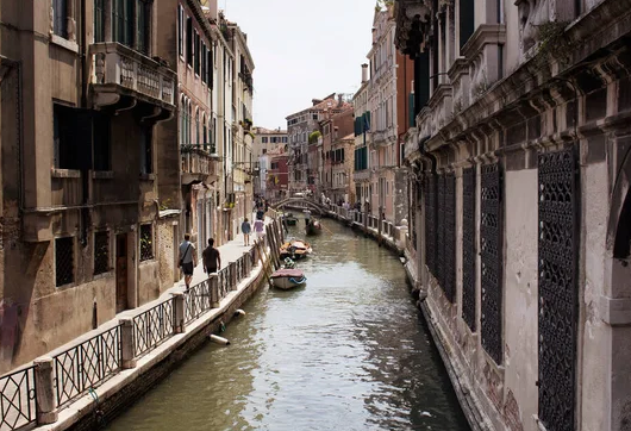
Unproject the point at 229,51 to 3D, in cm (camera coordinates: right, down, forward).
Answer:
(-365, -693, 3242)

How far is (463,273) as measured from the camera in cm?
1036

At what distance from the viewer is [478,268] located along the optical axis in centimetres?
906

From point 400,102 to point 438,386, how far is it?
28792 mm

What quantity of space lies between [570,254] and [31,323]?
7.73m

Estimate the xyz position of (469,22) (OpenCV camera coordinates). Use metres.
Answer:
(1.98, -2.48, 9.82)

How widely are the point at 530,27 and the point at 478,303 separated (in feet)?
13.3

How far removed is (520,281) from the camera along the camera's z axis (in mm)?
6741

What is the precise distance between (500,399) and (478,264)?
1928 mm

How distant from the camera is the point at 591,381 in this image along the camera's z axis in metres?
4.80

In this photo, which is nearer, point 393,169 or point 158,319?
point 158,319

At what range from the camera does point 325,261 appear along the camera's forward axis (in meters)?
31.0

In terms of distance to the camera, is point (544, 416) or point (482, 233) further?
point (482, 233)

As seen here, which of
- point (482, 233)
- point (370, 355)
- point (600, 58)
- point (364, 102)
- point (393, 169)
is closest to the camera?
point (600, 58)

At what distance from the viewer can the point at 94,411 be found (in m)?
8.91

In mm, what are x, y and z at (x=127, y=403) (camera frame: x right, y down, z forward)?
(-2473, 2474, 10094)

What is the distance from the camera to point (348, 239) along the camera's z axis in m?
42.4

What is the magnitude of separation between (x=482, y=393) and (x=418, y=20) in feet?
34.1

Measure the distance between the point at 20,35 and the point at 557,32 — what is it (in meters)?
7.50

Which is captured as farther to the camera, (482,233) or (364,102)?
(364,102)

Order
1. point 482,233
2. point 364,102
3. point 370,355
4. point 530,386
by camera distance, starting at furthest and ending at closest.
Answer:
point 364,102
point 370,355
point 482,233
point 530,386

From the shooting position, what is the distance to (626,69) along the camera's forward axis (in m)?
3.96

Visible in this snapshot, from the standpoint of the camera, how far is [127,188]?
46.5 feet
